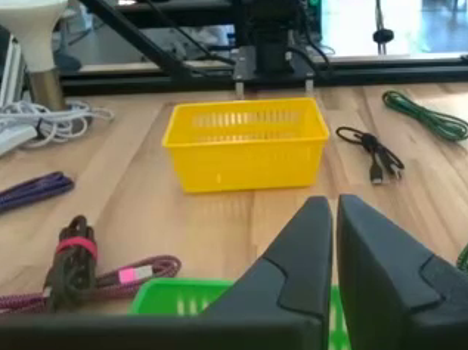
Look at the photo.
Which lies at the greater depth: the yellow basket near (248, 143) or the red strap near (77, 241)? yellow basket
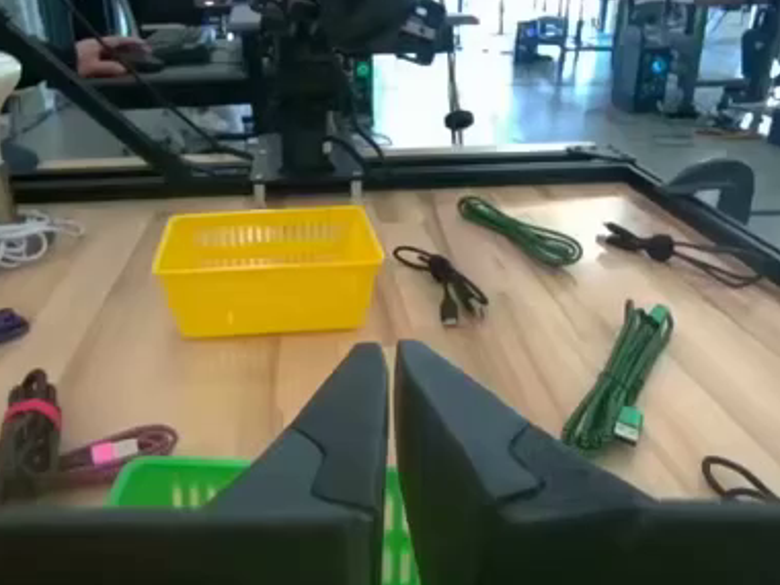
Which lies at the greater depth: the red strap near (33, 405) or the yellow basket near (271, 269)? yellow basket
